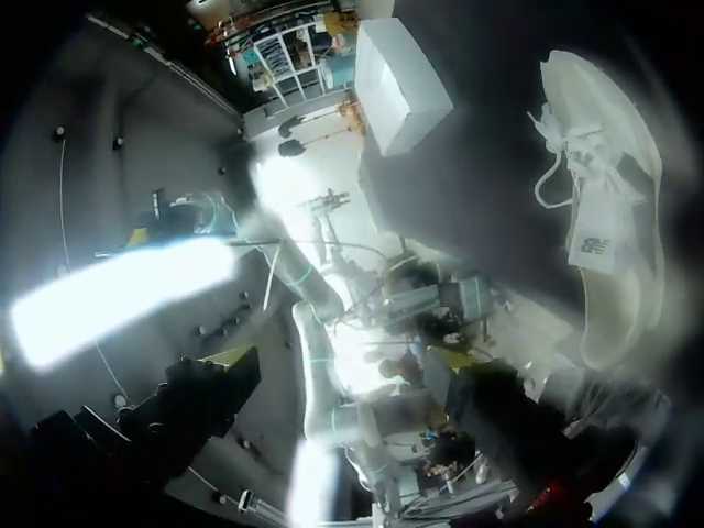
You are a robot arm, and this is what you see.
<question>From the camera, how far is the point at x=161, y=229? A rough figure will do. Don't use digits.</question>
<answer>Twenty-nine centimetres</answer>
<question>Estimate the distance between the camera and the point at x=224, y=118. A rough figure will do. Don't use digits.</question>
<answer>Three hundred sixty-two centimetres</answer>
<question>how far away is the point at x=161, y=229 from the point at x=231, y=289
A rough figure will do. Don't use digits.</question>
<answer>Three hundred fifty-six centimetres</answer>
